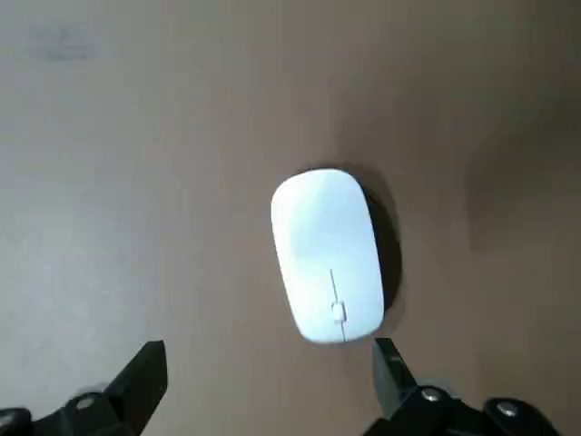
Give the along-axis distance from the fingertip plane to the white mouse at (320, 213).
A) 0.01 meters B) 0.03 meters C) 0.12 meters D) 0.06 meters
D
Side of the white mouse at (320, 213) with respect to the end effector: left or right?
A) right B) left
A
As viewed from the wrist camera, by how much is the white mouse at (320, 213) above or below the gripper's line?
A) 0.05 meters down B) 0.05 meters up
B
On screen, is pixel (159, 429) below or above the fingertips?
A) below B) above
A
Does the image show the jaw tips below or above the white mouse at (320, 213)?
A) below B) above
A
